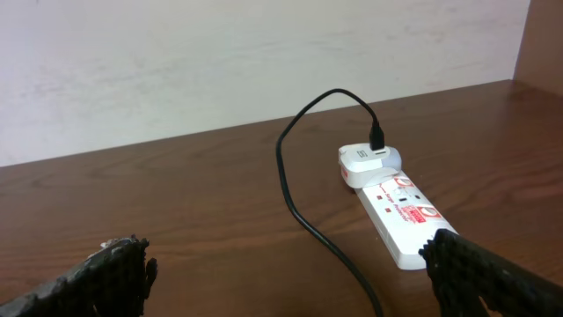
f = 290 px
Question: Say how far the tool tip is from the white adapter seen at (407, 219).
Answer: roughly 24.3 cm

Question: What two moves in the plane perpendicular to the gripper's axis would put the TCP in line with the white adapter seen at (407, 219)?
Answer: 13.3 cm right, 11.1 cm down

